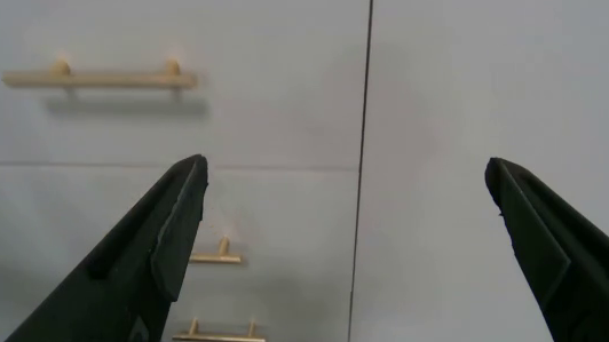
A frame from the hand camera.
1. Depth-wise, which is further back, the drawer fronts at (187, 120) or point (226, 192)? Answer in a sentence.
Point (226, 192) is more distant.
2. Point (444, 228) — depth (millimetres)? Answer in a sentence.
Point (444, 228) sits about 412 mm away.
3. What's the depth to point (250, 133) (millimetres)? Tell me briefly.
About 327 mm from the camera.
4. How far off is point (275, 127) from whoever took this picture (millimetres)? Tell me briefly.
322 mm.
